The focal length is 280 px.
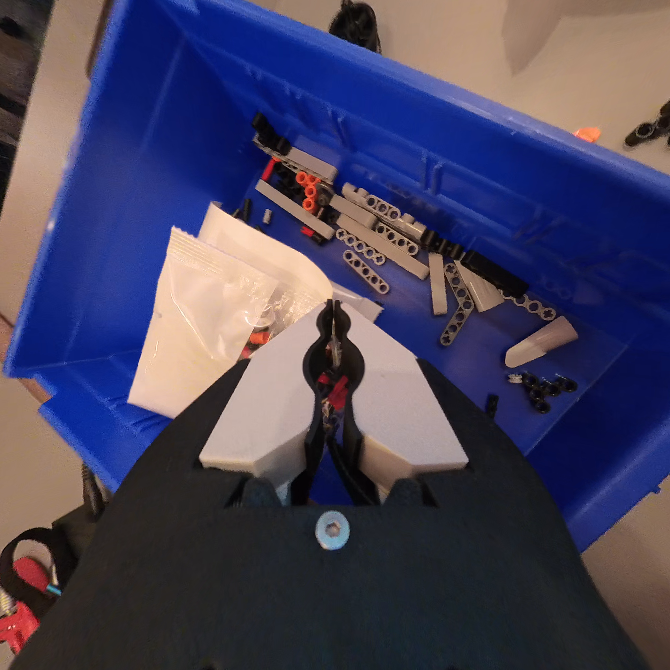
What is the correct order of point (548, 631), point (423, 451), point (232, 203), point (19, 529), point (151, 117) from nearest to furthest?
point (548, 631) → point (423, 451) → point (151, 117) → point (232, 203) → point (19, 529)

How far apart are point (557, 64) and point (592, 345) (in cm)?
15.8

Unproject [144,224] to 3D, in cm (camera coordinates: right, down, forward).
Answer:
(-11.6, -6.8, 17.2)

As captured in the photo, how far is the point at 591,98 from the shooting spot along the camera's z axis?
153mm

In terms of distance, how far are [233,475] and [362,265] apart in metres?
0.15

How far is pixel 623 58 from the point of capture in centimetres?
14.7

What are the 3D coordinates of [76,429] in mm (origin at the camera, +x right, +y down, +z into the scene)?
(-139, 51, 151)

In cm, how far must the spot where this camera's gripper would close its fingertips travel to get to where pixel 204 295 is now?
7.4

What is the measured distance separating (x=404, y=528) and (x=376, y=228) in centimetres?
16.9

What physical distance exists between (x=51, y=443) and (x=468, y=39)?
0.45 m

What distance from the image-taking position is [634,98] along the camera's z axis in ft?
0.48

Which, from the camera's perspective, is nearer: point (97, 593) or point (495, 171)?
point (97, 593)

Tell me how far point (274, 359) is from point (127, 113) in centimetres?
14.6

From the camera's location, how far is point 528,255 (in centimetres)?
13.2

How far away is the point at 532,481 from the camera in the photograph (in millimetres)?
60

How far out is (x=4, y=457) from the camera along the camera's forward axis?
0.946 feet

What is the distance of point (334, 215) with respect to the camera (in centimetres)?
19.5

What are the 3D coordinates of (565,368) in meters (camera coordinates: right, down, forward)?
(0.134, 0.019, 0.163)

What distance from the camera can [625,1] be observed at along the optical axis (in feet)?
0.48

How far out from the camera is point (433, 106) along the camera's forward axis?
89 millimetres

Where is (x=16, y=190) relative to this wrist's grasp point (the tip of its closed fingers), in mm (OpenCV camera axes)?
(-342, -140, 150)

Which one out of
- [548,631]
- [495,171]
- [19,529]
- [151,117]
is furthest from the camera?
[19,529]

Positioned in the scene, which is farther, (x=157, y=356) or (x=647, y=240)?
(x=157, y=356)

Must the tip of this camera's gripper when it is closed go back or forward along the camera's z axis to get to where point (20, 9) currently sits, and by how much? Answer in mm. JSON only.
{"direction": "forward", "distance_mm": 1147}

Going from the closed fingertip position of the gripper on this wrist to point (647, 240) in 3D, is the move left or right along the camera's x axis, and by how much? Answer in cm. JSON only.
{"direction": "right", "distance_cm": 9.5}

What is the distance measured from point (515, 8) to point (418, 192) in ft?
0.43
